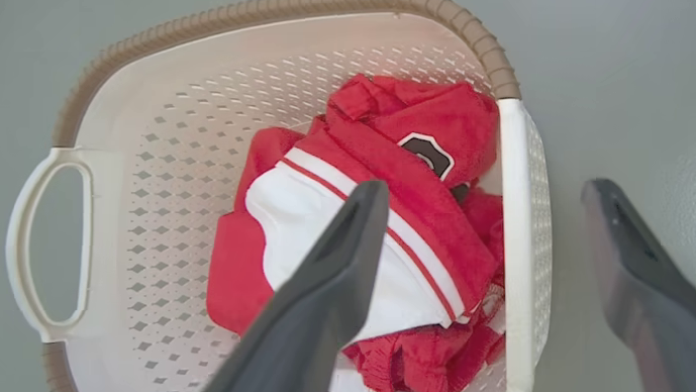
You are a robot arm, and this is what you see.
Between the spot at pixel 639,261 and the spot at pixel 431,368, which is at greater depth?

spot at pixel 431,368

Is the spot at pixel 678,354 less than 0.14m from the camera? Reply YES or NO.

YES.

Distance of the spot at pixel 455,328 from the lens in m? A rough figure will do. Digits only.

0.22

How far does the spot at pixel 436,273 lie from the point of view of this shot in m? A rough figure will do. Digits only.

0.20

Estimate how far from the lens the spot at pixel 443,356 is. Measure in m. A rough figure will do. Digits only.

0.22

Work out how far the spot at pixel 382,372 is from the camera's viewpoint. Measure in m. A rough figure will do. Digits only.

0.23

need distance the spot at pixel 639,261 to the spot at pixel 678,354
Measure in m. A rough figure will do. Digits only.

0.02

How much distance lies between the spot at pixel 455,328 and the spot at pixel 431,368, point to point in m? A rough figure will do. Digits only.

0.02

